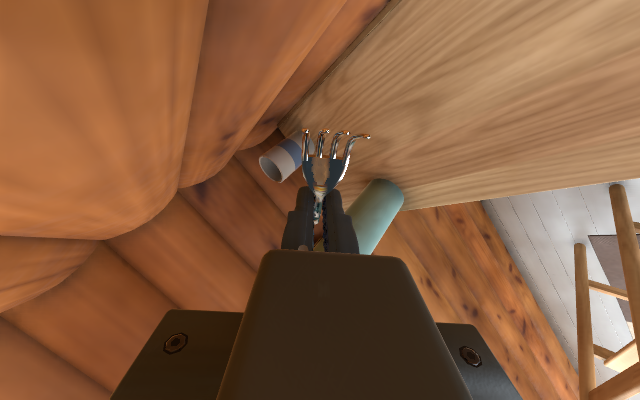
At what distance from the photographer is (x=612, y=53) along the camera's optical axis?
0.187m

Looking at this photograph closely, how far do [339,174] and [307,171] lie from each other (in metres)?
0.018

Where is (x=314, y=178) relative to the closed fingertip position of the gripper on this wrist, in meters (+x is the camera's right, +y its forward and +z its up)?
(-0.002, -0.035, 0.011)

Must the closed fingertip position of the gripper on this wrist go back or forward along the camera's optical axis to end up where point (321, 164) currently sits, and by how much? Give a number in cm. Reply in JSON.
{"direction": "back", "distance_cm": 4.3}

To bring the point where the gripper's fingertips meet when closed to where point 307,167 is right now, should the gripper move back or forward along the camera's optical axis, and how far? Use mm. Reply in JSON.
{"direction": "back", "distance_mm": 41}

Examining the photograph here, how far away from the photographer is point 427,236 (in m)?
0.966

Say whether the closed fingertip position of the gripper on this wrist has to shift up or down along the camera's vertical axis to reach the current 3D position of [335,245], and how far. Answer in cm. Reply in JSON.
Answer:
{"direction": "down", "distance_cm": 2.2}

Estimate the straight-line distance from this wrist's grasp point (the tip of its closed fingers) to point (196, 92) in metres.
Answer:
0.129

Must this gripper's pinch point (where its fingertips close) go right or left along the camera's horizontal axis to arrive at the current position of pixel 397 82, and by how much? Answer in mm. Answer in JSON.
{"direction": "right", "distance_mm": 101}

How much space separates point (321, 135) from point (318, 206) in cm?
8.5

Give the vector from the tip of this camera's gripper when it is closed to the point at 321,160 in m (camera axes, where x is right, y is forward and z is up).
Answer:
(0.002, -0.045, 0.019)

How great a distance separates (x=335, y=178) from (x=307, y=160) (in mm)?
20

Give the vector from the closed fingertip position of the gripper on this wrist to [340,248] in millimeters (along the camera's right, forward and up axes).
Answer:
(10, -66, -23)

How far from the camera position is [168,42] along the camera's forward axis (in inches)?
3.87

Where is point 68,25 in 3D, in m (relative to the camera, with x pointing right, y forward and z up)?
(-0.065, 0.061, 0.045)

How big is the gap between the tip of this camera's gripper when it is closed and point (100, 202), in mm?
183

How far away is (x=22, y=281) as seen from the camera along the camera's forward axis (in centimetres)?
24.6

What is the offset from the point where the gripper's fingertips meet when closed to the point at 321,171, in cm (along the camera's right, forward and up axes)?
(0.2, -3.9, 1.4)

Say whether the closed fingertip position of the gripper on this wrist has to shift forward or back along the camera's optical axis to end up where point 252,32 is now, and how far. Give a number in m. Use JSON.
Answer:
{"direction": "back", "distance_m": 0.027}

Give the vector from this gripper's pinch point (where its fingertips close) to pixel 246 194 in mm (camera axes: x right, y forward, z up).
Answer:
(-184, 419, 12)
